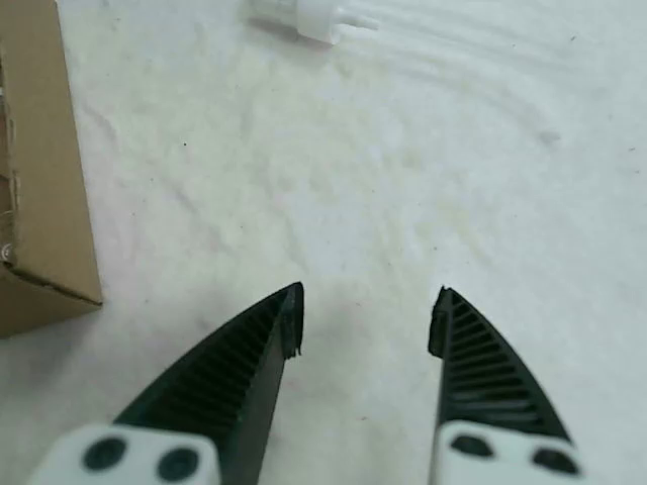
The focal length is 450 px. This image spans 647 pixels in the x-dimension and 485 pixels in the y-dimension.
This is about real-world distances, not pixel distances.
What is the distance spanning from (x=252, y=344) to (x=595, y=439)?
0.156 meters

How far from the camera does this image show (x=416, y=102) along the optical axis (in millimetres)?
241

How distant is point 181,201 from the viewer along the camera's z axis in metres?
0.220

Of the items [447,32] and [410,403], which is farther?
[447,32]

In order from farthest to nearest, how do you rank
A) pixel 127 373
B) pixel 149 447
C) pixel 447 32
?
1. pixel 447 32
2. pixel 127 373
3. pixel 149 447

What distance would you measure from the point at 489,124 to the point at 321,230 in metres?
0.106

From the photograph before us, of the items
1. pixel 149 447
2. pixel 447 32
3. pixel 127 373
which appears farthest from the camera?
pixel 447 32

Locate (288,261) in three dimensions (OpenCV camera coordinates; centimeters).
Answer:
(-2.0, 0.8, 20.8)

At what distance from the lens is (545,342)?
0.199 meters

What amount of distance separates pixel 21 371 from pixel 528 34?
11.95 inches

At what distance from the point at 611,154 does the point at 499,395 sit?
0.193m

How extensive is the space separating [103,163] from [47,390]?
0.350 ft

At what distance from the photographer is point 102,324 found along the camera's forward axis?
0.640 feet

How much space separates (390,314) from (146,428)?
0.434 ft

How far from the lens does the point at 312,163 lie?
22.7 cm

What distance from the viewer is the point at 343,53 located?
0.251 meters

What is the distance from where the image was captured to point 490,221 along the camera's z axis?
0.218 meters

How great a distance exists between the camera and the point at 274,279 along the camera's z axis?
8.04 inches

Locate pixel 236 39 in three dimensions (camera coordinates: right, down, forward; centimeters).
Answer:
(-5.3, -11.2, 25.3)

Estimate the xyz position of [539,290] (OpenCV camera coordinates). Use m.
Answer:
(0.094, 0.022, 0.207)

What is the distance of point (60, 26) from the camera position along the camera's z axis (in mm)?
251

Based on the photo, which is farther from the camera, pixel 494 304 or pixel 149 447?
pixel 494 304
